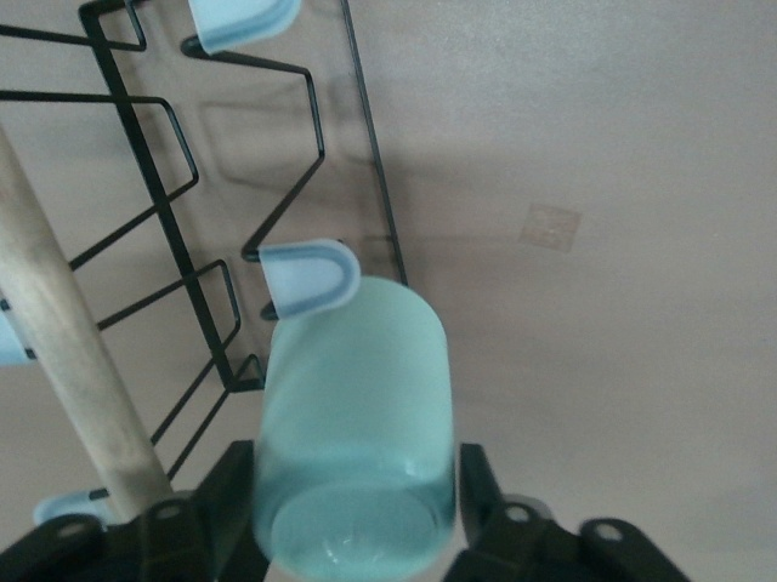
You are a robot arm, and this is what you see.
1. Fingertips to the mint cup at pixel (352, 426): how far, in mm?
around 44 mm
